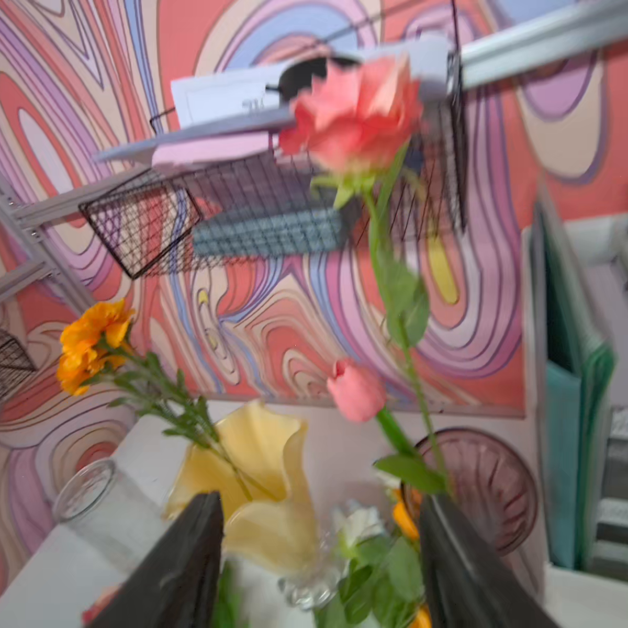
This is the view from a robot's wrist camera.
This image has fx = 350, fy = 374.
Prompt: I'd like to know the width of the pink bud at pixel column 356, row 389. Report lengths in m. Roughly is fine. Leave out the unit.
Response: 0.04

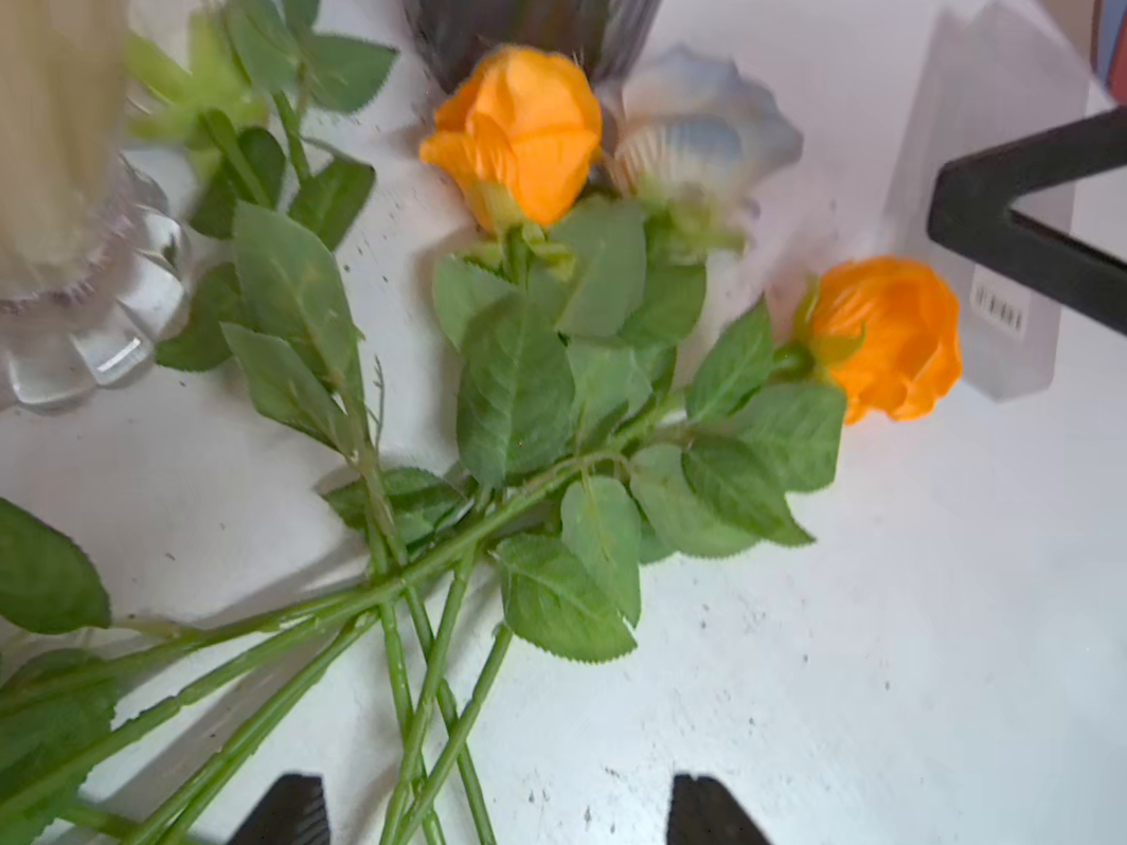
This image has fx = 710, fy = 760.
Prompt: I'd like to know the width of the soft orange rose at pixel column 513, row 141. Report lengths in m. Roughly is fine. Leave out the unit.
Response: 0.05

